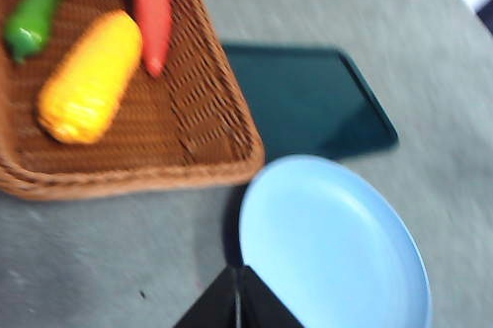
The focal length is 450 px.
Prompt: Should someone push the orange-yellow corn leftward, as the camera sees it, to bring it within the gripper's reach?
Response: No

Prompt: A puck slides from the orange-yellow corn horizontally toward the right border of the image. Will it go over the image's central vertical line?
Response: Yes

Prompt: Compared with the right side of the image, does the left side show more or less of the blue plate near (336, 263)?
Response: Less

Prompt: Would the right arm have the shorter reach to the blue plate near (336, 263), if arms stood at the photo's left and right edges?
Response: Yes

